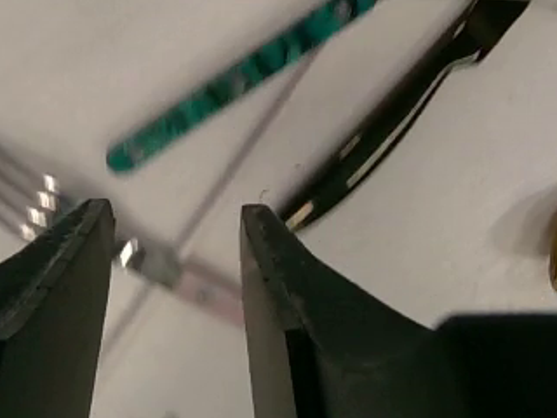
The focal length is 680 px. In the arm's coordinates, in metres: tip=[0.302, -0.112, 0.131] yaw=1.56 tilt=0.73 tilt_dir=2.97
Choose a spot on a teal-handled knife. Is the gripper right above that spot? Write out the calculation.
Teal-handled knife: at (242, 80)
Where the gripper would land: (145, 138)
Offset right in the image ≈ 0.036 m
Offset up in the image ≈ 0.021 m
Image right, in the arm's axes = (cos(yaw), sin(yaw)) = (cos(1.56), sin(1.56)) = (0.011, 1.000)
Image up, in the arm's axes = (-sin(yaw), cos(yaw)) = (-1.000, 0.011)
Move = offset right × image right + offset up × image up = 0.036 × (0.011, 1.000) + 0.021 × (-1.000, 0.011) = (-0.021, 0.036) m
Target = tip + move = (0.302, -0.112) + (-0.021, 0.036) = (0.281, -0.076) m
Length of the move = √((-0.021)² + 0.036²) = 0.042 m
Lined up (within 0.02 m)? 0.042 ≥ 0.02, so no
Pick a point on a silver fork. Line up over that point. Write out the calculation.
Silver fork: at (7, 185)
Where the gripper would land: (145, 138)
Offset right in the image ≈ -0.052 m
Offset up in the image ≈ -0.019 m
Image right, in the arm's axes = (cos(yaw), sin(yaw)) = (cos(1.56), sin(1.56)) = (0.011, 1.000)
Image up, in the arm's axes = (-sin(yaw), cos(yaw)) = (-1.000, 0.011)
Move = offset right × image right + offset up × image up = -0.052 × (0.011, 1.000) + (-0.019) × (-1.000, 0.011) = (0.018, -0.052) m
Target = tip + move = (0.302, -0.112) + (0.018, -0.052) = (0.320, -0.164) m
Length of the move = √(0.018² + (-0.052)²) = 0.055 m
Lined up to begin with (within 0.02 m)? 0.055 ≥ 0.02, so no
